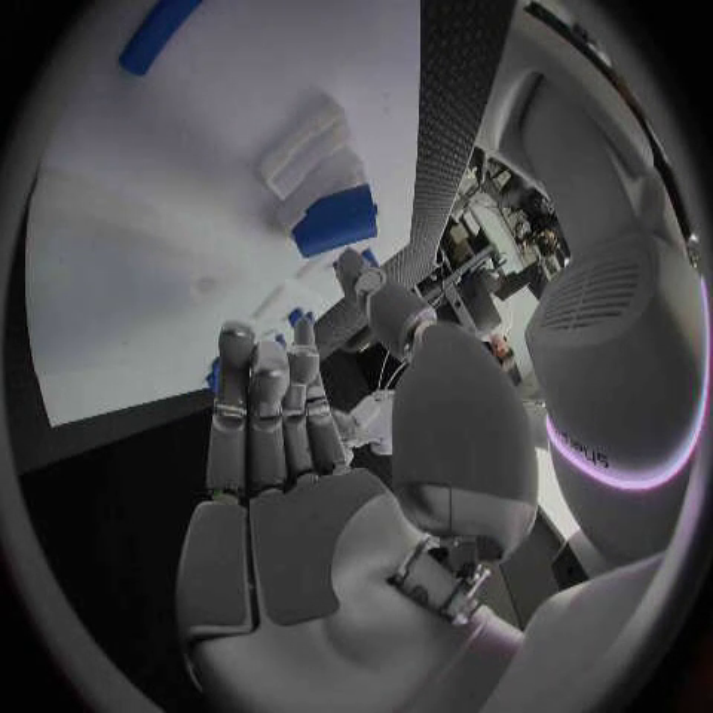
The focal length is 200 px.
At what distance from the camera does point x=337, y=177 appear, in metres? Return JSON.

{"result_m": 0.115}

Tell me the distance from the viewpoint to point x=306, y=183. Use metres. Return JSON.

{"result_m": 0.116}

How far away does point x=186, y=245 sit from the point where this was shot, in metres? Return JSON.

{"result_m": 0.095}

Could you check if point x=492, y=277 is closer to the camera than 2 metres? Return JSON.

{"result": true}

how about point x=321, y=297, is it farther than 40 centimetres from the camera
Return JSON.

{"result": false}

